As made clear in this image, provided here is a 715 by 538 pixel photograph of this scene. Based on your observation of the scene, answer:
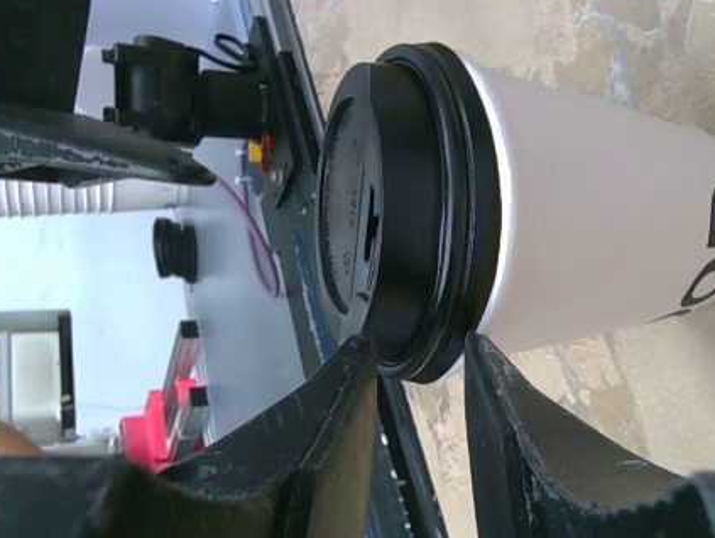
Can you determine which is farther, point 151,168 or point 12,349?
point 12,349

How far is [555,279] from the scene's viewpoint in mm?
153

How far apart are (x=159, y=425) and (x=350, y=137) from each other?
43.09 inches

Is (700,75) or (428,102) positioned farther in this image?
(700,75)

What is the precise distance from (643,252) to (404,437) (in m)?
0.30

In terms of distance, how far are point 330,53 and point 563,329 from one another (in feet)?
1.34

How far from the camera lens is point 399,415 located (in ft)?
1.45

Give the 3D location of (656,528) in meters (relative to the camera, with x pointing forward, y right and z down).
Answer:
(0.036, 0.017, 0.015)

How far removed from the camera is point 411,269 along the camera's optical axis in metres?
0.14

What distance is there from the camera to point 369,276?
15.1cm

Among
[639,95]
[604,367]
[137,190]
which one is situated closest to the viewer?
[639,95]

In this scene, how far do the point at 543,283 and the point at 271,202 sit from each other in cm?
51.6

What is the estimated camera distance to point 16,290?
2555 millimetres

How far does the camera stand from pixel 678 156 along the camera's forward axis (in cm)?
17.6

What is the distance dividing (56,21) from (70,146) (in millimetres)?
68

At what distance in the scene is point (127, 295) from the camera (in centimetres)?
265.9

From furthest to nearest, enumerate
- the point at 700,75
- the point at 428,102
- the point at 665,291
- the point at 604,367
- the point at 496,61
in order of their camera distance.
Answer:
the point at 496,61 > the point at 604,367 > the point at 700,75 > the point at 665,291 > the point at 428,102

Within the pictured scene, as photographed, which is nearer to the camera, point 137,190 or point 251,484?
point 251,484

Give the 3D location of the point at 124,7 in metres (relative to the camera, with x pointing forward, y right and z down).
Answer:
(0.863, -0.292, -0.329)

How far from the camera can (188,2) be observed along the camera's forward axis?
874mm

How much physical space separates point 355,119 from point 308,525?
4.87 inches

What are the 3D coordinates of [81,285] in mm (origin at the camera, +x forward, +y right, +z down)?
(2635, -1041, 61)

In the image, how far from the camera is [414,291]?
14.6cm
